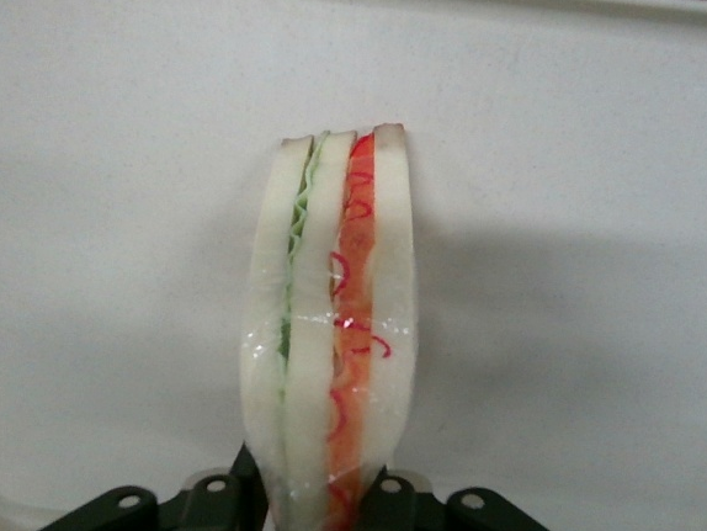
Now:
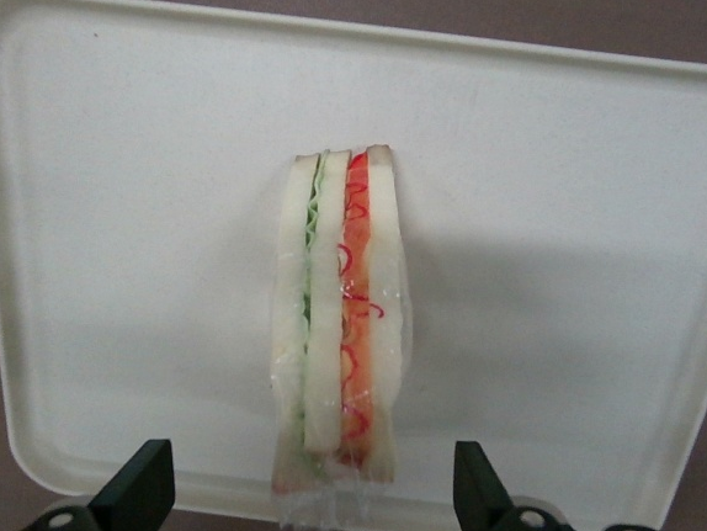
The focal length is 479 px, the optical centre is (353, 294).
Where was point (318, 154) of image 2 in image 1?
[311, 137]
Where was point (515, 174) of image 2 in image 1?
[565, 163]
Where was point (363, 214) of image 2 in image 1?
[367, 214]
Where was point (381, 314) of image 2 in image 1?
[386, 353]
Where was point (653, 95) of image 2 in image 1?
out of view
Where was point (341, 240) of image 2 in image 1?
[336, 248]
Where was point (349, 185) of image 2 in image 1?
[350, 176]
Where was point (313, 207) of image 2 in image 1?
[301, 204]
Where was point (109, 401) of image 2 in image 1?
[61, 438]
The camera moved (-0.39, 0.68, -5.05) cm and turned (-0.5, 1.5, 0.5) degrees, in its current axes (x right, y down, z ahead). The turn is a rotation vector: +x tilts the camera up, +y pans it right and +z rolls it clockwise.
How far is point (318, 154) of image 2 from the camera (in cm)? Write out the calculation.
Same point in image 1: (311, 137)
Lens distortion: small
Corrected for the turn = (311, 137) rotated by (0.5, -1.5, -0.5) degrees = (297, 132)
Parallax in y = 132 − 154 = -22 px
Pixels from centre = 132 − 294 = -162 px
Depth = (focal length × move down − pixels from centre × move ahead) ÷ parallax = (479 × 0.68 − (-162) × (-5.05)) ÷ (-22) = (325.72 − 818.1) ÷ (-22) = -492.38 ÷ (-22) = 22.4 cm
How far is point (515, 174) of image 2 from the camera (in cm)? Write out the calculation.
Same point in image 1: (565, 163)
Lens distortion: small
Corrected for the turn = (565, 163) rotated by (0.5, -1.5, -0.5) degrees = (550, 158)
Parallax in x = 550 − 515 = 35 px
Pixels from centre = 550 − 353 = 197 px
Depth = (focal length × move right − pixels from centre × move ahead) ÷ parallax = (479 × (-0.39) − 197 × (-5.05)) ÷ 35 = (-186.81 − (-994.85)) ÷ 35 = 808.04 ÷ 35 = 23.1 cm
